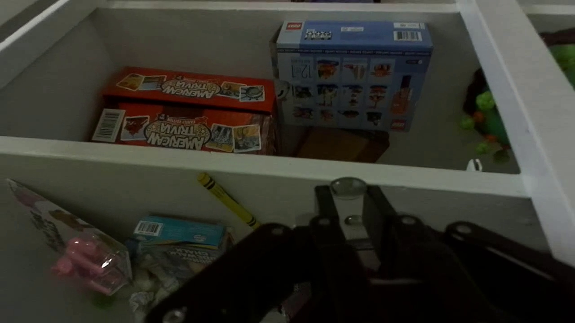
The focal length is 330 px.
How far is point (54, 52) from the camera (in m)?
0.43
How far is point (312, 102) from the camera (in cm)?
47.5
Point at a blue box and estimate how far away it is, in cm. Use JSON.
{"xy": [352, 64], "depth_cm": 42.1}
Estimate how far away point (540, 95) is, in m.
0.26
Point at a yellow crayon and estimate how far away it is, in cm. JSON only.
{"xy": [206, 181], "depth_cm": 26.6}
